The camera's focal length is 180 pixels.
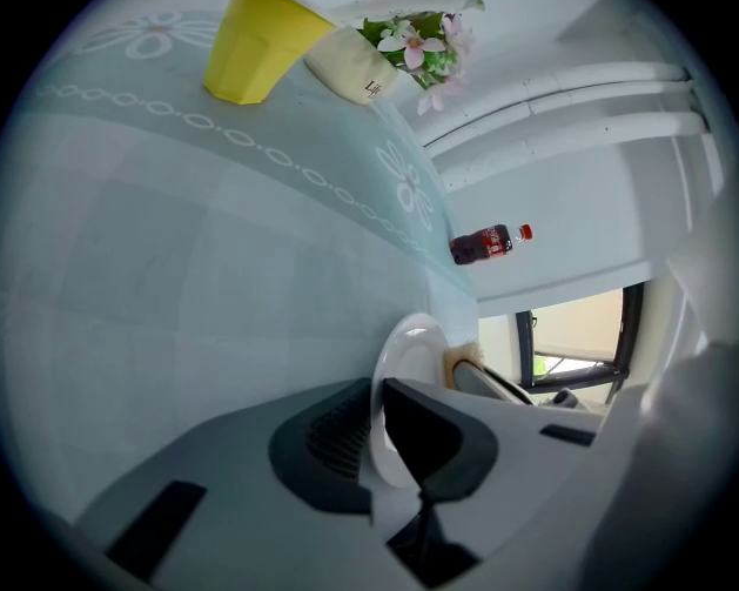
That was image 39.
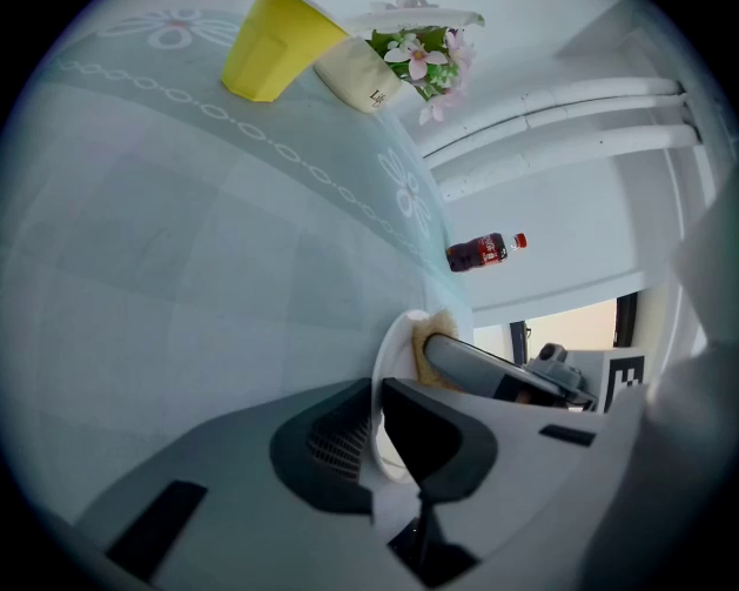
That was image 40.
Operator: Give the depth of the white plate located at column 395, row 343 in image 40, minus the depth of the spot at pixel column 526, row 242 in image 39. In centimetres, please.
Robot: -45.2
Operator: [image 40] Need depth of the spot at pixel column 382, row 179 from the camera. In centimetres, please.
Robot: 19.2
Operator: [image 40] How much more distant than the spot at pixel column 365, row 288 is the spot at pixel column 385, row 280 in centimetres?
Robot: 2.3
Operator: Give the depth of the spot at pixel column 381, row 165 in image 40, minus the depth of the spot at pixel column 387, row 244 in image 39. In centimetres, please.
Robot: 4.2
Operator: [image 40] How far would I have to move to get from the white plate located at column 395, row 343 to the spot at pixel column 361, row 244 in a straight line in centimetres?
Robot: 8.1
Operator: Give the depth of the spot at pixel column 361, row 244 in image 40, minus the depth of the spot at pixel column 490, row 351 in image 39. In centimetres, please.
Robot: -106.4
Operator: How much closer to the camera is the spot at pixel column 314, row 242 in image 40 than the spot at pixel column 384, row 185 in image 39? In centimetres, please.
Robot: 8.3
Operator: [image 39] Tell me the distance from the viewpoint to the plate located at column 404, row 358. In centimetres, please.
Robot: 14.5
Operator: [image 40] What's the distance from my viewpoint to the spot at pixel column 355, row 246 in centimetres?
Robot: 12.8
